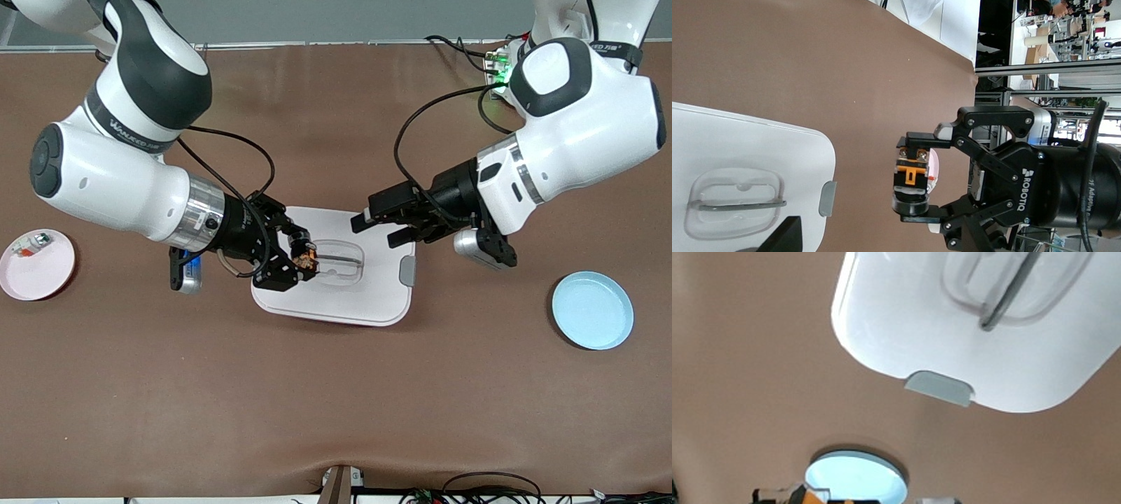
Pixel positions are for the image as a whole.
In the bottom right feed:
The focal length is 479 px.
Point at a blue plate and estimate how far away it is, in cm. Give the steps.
Location: (856, 472)
Edge pixels: (807, 466), (908, 484)
Apparent span = sqrt((908 - 807)^2 + (484 - 466)^2) = 103 px
Real span: about 18.2 cm
Depth = focal length * real span / apparent span = 479 * 18.2 / 103 = 84.6 cm
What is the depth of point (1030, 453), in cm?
75.2
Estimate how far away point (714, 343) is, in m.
0.675
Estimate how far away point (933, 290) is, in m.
0.382
